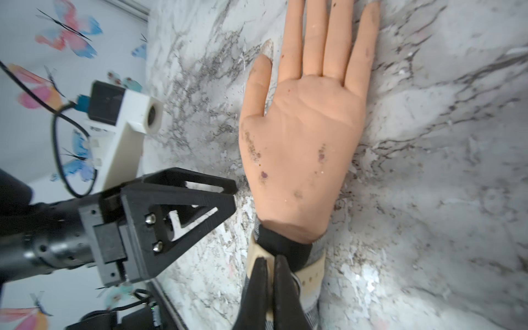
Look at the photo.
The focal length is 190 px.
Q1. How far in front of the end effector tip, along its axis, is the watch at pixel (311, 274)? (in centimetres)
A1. 0.6cm forward.

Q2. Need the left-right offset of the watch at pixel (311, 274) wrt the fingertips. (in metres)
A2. About 0.026m right, I think.

